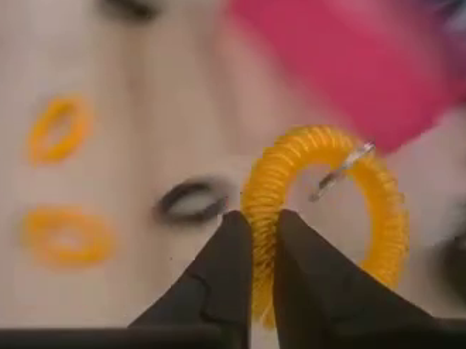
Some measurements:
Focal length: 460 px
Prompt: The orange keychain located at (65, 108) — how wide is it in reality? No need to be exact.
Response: 0.04 m.

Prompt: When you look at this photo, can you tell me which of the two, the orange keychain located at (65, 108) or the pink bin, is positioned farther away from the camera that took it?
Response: The pink bin.

